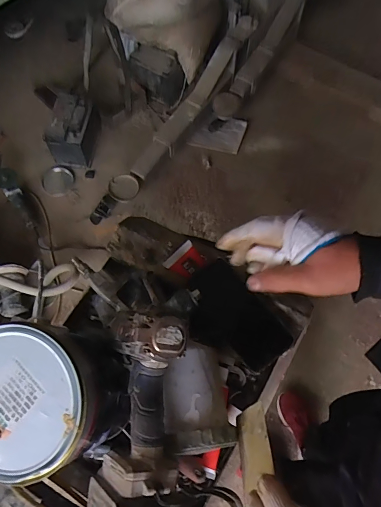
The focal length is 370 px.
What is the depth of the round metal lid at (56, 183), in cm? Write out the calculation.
Endpoints: (41, 181), (74, 181)
Real size ≈ 15.2 cm
Size in the image = 74 − 41 = 33 px
Distance = focal length × real size / size in the image = 370 × 15.2 / 33 = 170.4 cm
